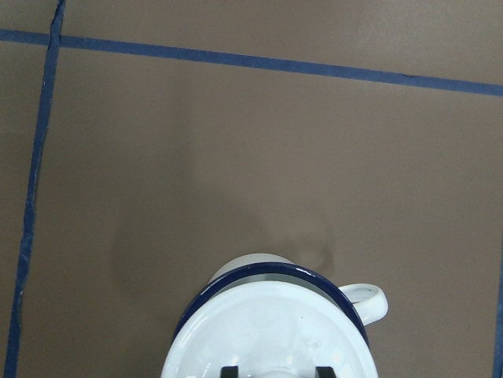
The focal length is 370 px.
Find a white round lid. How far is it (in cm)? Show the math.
Pixel: (271, 328)
Edges: (181, 329), (357, 329)
Size in the image = 357 - 181 = 176 px
Real size ≈ 8.2 cm
Depth = focal length × real size / size in the image = 370 × 8.2 / 176 = 17.2 cm
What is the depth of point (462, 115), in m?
0.315
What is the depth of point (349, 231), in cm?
30.6
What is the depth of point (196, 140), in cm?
30.4
